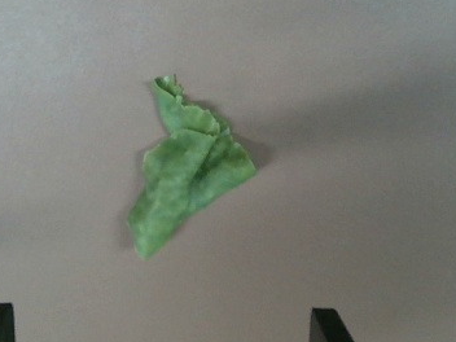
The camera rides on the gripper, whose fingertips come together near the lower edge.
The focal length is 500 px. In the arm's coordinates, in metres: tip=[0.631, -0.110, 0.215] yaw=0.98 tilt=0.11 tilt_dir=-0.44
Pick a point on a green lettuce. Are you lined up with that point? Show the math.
Green lettuce: pixel (197, 163)
Going straight down, the gripper lands at: (174, 174)
Offset right in the picture ≈ 0.016 m
Offset up in the picture ≈ 0.006 m
Picture right, in the arm's axes = (cos(yaw), sin(yaw)) = (cos(0.98), sin(0.98)) = (0.557, 0.830)
Picture up, in the arm's axes = (-sin(yaw), cos(yaw)) = (-0.830, 0.557)
Move = offset right × picture right + offset up × picture up = 0.016 × (0.557, 0.830) + 0.006 × (-0.830, 0.557) = (0.004, 0.017) m
Target = tip + move = (0.631, -0.110) + (0.004, 0.017) = (0.635, -0.093) m
Distance to move = √(0.004² + 0.017²) = 0.017 m
Lined up (within 0.02 m)? 0.017 < 0.02, so yes
